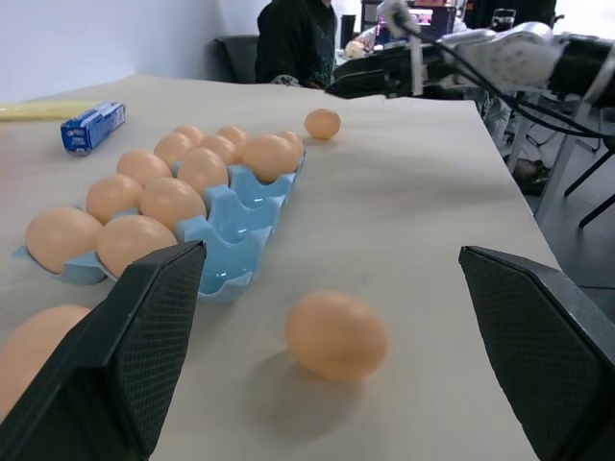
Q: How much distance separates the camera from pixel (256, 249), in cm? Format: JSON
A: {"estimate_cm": 23.2}
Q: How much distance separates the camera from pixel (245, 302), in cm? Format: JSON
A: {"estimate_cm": 22.7}
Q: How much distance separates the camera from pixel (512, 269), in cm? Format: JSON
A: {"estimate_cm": 7.9}
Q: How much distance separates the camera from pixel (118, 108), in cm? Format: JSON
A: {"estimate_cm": 51.8}
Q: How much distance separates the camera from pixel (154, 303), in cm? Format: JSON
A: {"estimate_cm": 7.0}
